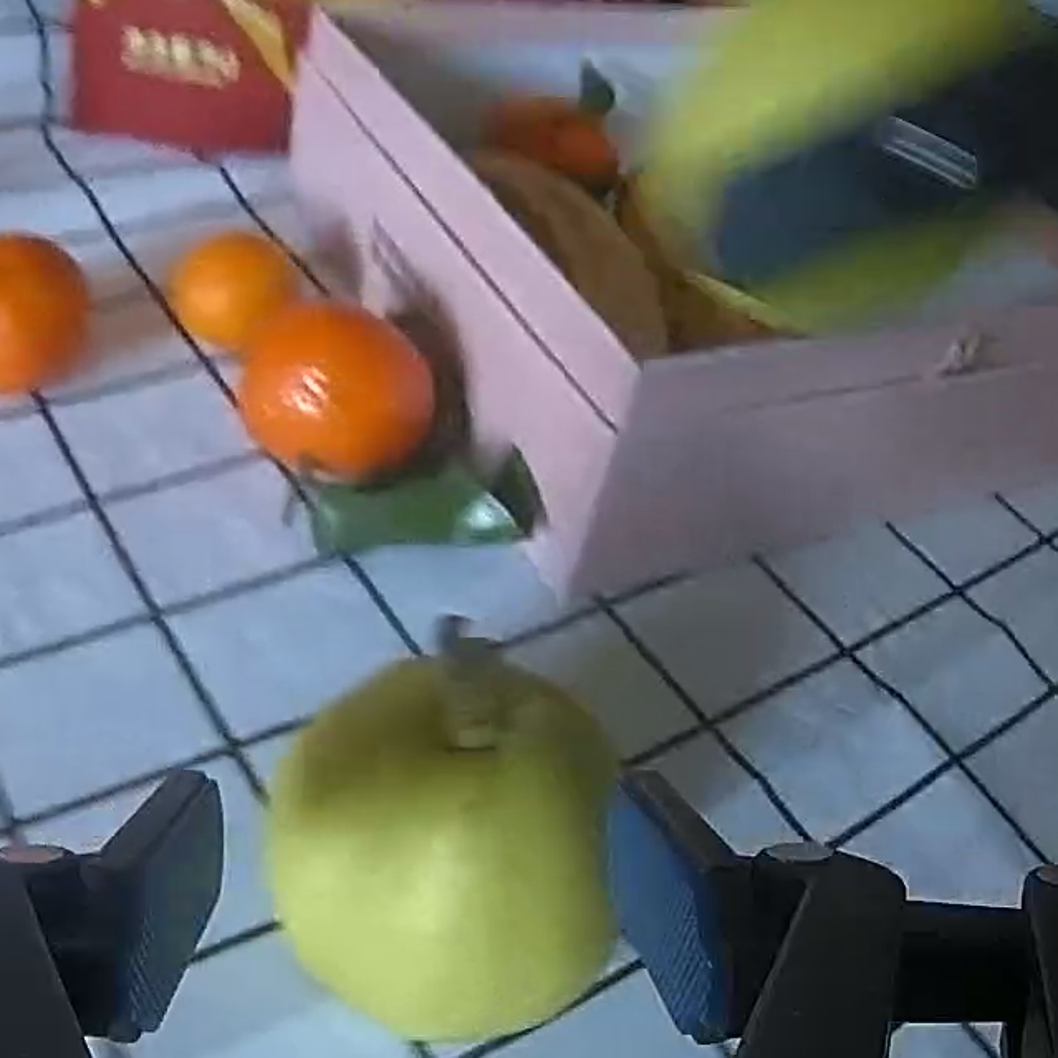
Say whether the pink box located at (714, 456) appears up or down from the green pear in the image.
A. down
B. up
B
select one, left or right: which side of the pink box located at (714, 456) is the green pear on in the picture?
A. left
B. right
A
So the gripper opens to 100mm. Is the green pear narrow enough for it?
A. Yes
B. No
A
Does sliding the pink box located at (714, 456) across to the green pear bring it closer to the camera or take it farther from the camera?
A. farther
B. closer
B
